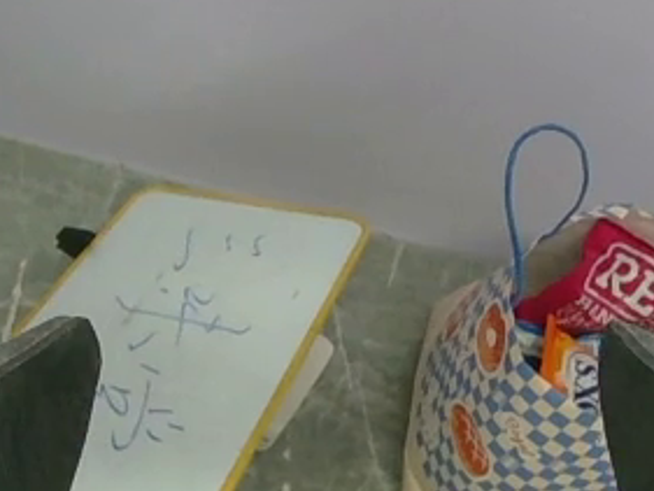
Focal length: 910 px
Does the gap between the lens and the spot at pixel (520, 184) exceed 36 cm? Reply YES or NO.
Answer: YES
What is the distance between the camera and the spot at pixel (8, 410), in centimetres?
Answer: roughly 11.8 cm
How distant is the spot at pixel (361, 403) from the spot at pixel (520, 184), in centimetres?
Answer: roughly 25.9 cm
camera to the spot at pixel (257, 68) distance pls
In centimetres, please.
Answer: roughly 74.6 cm
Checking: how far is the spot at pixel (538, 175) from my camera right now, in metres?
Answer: roughly 0.852 m
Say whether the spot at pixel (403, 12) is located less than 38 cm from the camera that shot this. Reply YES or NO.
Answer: NO
